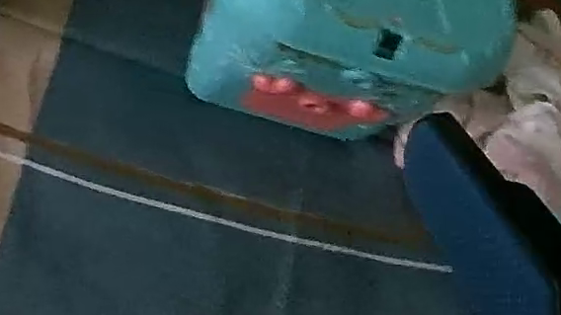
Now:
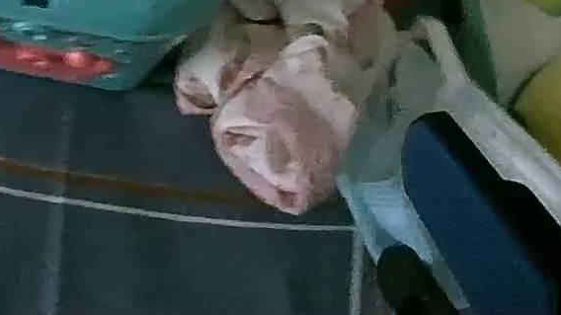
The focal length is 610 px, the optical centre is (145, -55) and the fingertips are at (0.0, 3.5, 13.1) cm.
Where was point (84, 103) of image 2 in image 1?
[315, 149]
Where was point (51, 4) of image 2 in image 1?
[395, 57]
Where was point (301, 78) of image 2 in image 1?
[539, 138]
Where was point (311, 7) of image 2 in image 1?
[537, 79]
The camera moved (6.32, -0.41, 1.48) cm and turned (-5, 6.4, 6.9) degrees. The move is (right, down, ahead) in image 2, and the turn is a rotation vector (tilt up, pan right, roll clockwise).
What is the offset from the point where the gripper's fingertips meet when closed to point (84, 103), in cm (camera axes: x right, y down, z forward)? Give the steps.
Match in image 1: (315, 149)
Lens distortion: too large to triangulate
Depth ~ 19.1 cm
Right of the camera ~ -2.0 cm
Down from the camera ~ 5.1 cm
From the fingertips = (right, down, depth) - fingertips = (-2.0, 5.1, 19.1) - (0.0, 3.5, 13.1) = (-2.0, 1.6, 6.0) cm
Between the fingers? no
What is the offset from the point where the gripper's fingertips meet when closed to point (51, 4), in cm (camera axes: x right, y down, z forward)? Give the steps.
Match in image 1: (395, 57)
Lens distortion: too large to triangulate
Depth ~ 12.2 cm
Right of the camera = (x - centre x) * depth / focal length = (51 - 145) * 12.2 / 610 = -1.9 cm
Down from the camera = (y - centre y) * depth / focal length = (4 - (-55)) * 12.2 / 610 = 1.2 cm
From the fingertips = (right, down, depth) - fingertips = (-1.9, 1.2, 12.2) - (0.0, 3.5, 13.1) = (-1.9, -2.3, -0.9) cm
Between the fingers? no
